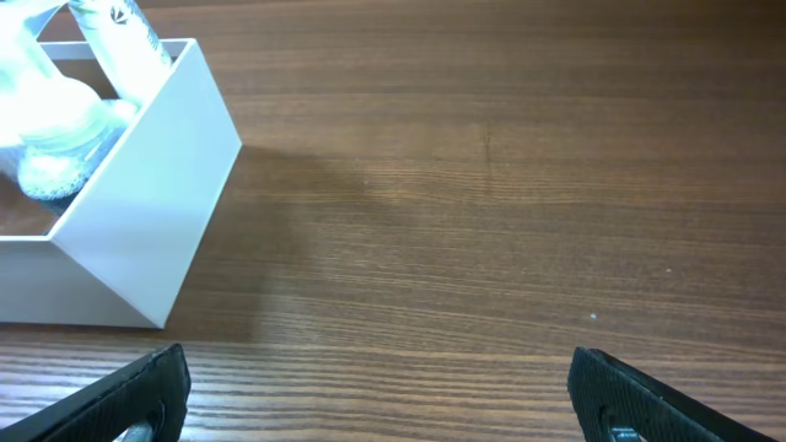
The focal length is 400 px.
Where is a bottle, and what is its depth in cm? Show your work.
Position in the image: (132, 55)
Opposite edges: (97, 59), (150, 27)
Span in pixels = √((150 - 97)² + (59 - 27)²) = 62 px
Real span ≈ 3.7 cm
Distance = focal length × real span / span in pixels = 400 × 3.7 / 62 = 23.9 cm
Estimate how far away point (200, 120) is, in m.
0.306
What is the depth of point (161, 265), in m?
0.264
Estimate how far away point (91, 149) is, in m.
0.218
